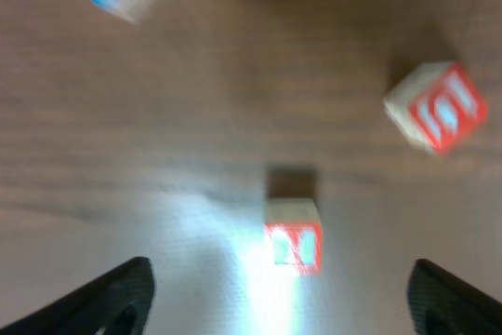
Distance of the cube at (436, 105) from the gripper fingertips? 4.2 inches
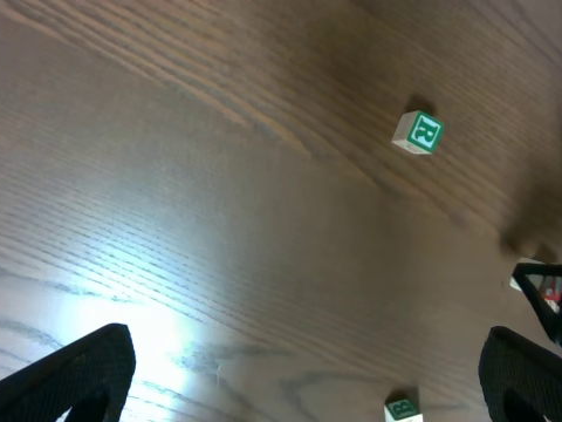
Distance of the cube at (419, 133) from the gripper fingertips? 11.3 inches
